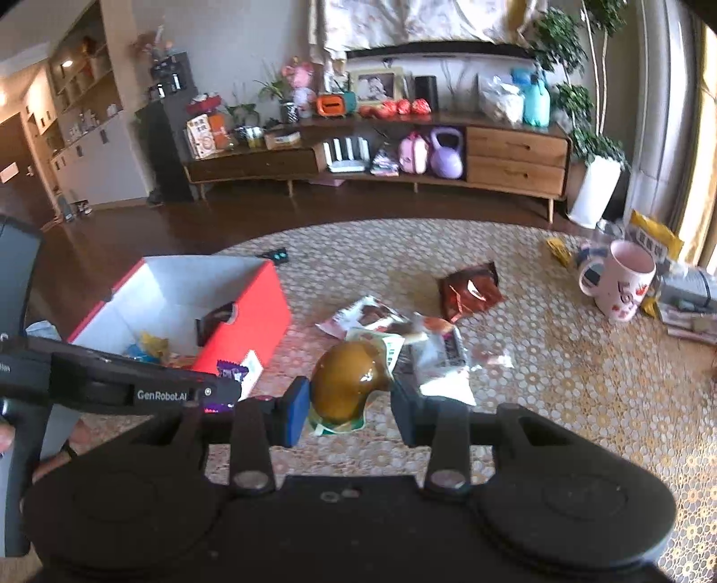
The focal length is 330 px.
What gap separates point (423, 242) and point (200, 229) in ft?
5.99

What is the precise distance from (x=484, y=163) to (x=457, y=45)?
2.184 ft

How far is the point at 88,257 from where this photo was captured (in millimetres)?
2148

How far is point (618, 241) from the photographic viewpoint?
36.9 cm

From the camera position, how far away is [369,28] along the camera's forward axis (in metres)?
1.36

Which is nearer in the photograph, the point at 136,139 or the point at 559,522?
the point at 559,522

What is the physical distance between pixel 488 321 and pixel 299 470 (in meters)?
0.30

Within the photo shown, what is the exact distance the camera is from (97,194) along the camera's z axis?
9.617 feet

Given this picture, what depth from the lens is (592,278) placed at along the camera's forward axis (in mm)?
456

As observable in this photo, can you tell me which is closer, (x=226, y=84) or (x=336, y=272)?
(x=336, y=272)

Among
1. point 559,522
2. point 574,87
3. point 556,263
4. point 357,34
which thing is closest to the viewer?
point 559,522

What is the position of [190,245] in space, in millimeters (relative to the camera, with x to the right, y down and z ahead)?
(-980, -362, 1848)

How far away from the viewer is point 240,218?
197.3cm

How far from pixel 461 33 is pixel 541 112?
548mm

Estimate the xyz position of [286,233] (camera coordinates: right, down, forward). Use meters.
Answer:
(-0.137, -0.152, 0.688)

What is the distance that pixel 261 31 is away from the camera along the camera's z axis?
5.214 ft

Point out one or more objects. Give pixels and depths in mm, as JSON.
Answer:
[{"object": "brown egg-shaped snack", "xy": [347, 380], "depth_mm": 133}, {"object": "red box", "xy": [251, 314], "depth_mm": 385}]

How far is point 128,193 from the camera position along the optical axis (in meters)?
2.70
